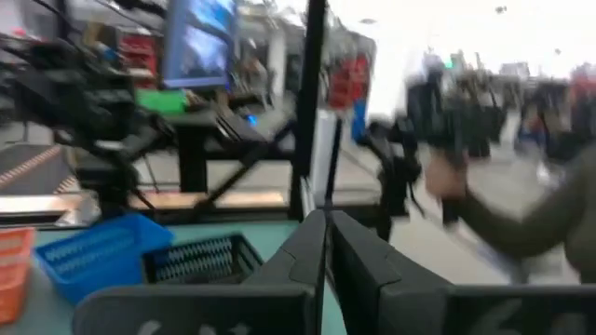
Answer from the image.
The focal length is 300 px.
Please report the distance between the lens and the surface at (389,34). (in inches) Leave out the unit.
155.4

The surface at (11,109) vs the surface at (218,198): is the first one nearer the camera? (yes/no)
yes

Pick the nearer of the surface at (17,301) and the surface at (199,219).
surface at (17,301)

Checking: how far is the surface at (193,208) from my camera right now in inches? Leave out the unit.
23.7

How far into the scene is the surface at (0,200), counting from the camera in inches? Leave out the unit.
23.7

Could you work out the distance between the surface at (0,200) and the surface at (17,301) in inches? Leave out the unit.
14.5

